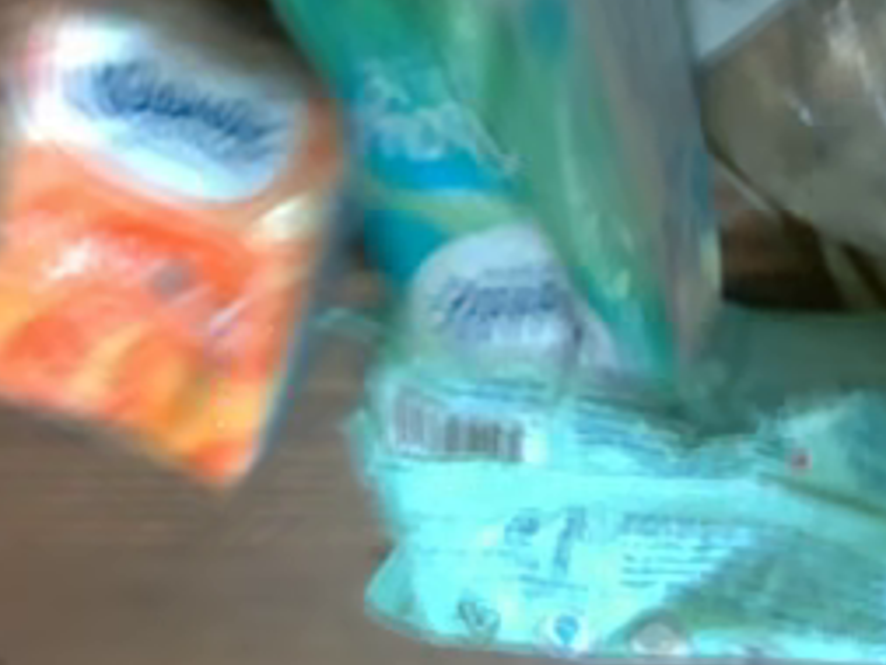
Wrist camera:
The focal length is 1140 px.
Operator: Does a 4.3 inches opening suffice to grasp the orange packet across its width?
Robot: Yep
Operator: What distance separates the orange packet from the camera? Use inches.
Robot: Somewhere near 6.7 inches.
